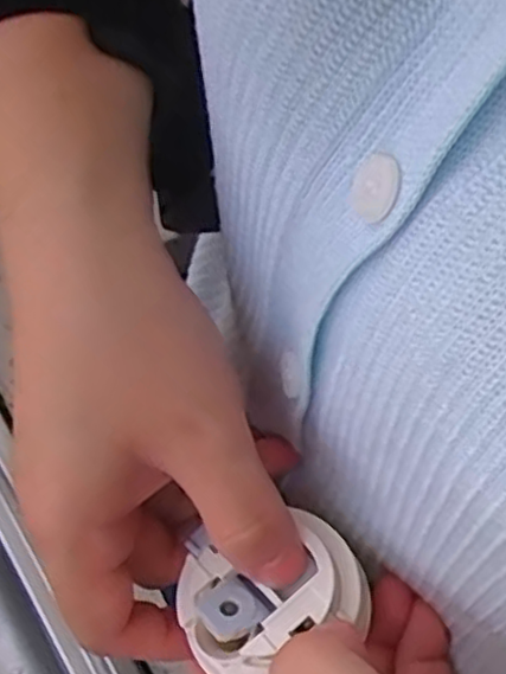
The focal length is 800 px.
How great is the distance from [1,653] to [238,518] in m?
0.487

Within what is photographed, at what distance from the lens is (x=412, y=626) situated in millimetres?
226

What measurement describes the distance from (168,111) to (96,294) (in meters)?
0.068

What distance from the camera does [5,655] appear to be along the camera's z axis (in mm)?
593

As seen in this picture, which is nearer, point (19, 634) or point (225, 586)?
point (225, 586)

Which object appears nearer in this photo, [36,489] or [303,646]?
[303,646]

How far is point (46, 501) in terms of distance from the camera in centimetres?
19.7

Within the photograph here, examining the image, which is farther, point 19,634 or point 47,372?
point 19,634

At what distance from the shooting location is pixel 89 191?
0.638 feet

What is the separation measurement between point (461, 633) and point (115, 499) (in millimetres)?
109

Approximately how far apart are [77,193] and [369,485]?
0.114 m

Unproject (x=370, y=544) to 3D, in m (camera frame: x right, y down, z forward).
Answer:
(0.035, 0.061, 0.231)

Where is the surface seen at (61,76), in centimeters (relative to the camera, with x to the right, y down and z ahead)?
(-4.7, -6.2, 19.9)

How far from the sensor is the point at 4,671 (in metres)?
0.587

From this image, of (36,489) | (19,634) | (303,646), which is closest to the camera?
(303,646)

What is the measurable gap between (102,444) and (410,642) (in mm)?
109

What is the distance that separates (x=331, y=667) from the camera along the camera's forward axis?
0.555ft

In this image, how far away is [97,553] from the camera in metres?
0.199

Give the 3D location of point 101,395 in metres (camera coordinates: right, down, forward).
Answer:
(-0.037, 0.014, 0.193)

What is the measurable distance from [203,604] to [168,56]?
0.149 m

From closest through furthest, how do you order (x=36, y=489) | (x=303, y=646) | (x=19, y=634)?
1. (x=303, y=646)
2. (x=36, y=489)
3. (x=19, y=634)

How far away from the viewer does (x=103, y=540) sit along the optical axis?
198 mm

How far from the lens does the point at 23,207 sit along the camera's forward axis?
0.198 metres
